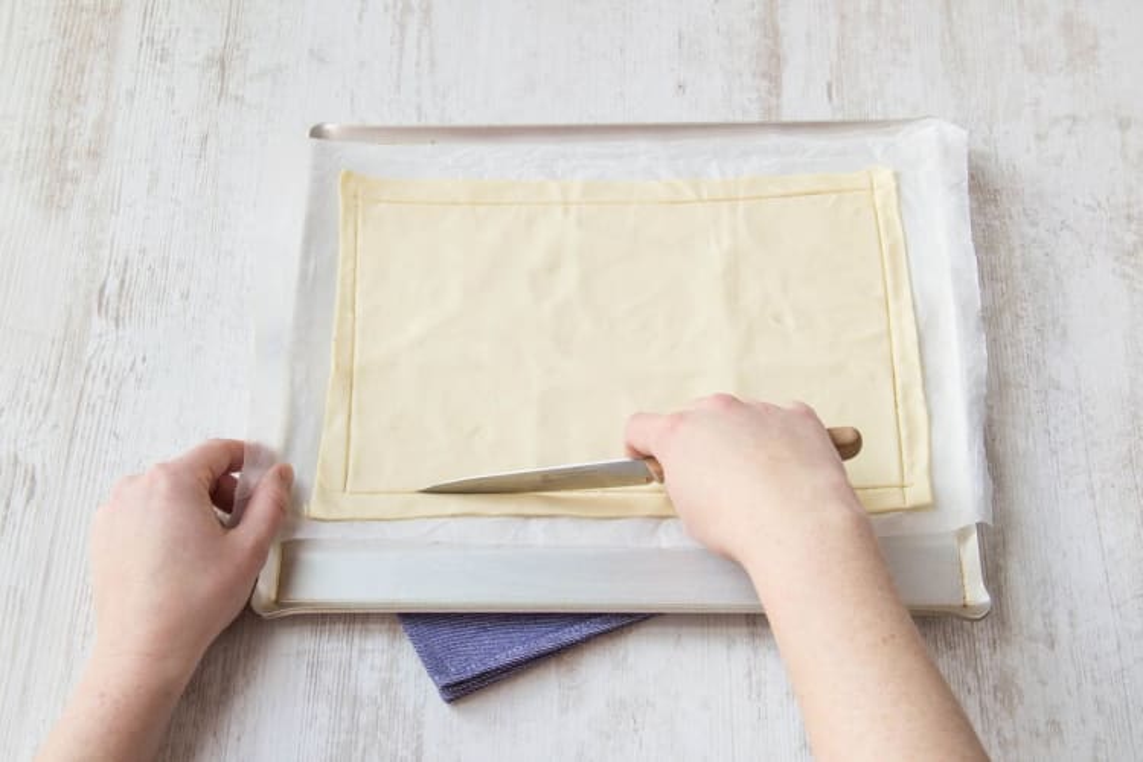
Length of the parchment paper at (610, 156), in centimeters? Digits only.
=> 40
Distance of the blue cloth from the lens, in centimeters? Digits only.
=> 78
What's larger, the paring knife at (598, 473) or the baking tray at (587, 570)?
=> baking tray
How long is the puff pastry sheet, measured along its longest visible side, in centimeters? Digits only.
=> 31
